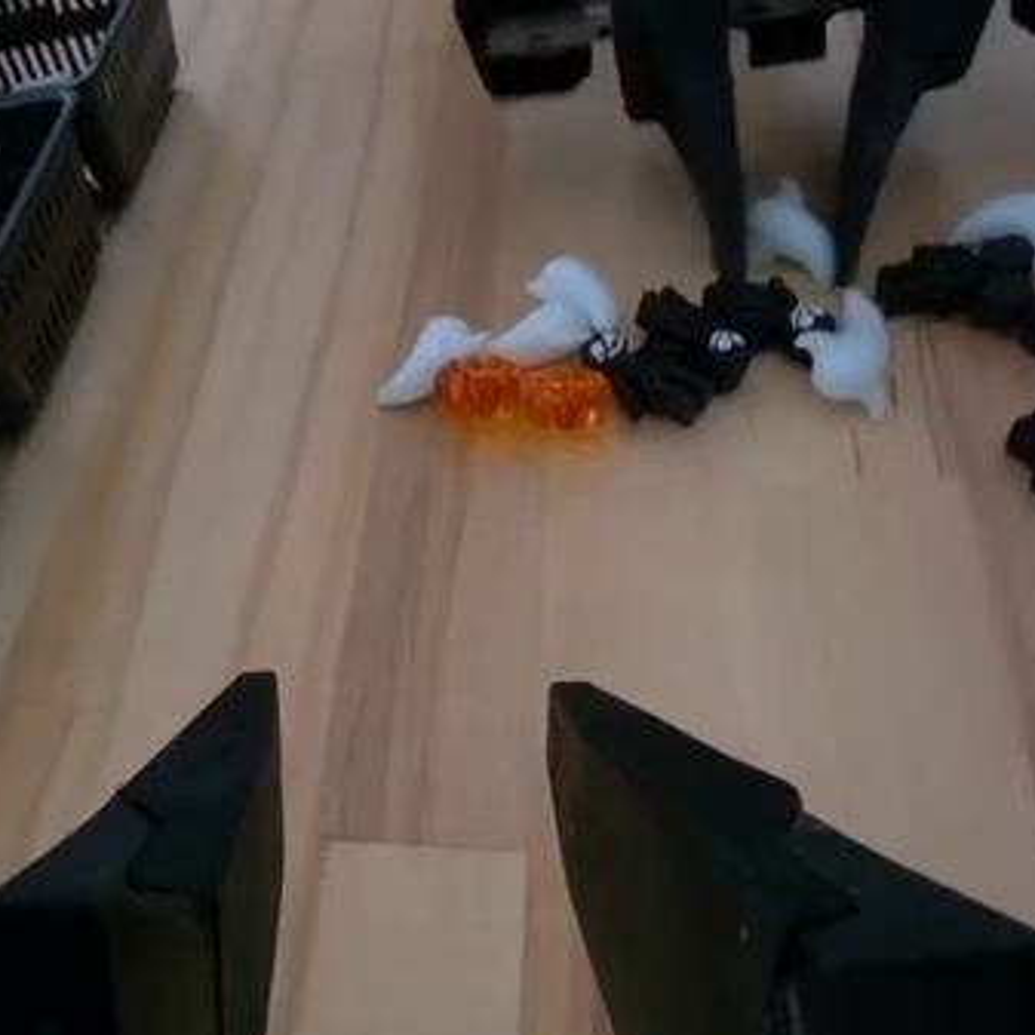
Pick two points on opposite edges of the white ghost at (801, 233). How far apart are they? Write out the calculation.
Physical span ≈ 2.0 cm
Edge pixels: (750, 233), (830, 233)
Apparent span = 830 − 750 = 80 px
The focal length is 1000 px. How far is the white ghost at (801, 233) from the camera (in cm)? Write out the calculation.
Depth = focal length × physical span ÷ apparent span = 1000 × 2.0 ÷ 80 = 25.0 cm
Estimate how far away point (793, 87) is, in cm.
30.8
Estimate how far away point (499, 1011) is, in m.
0.176
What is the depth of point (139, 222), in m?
0.351
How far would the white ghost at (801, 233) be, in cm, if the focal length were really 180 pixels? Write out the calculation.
Depth = focal length × physical span ÷ apparent span = 180 × 2.0 ÷ 80 = 4.5 cm
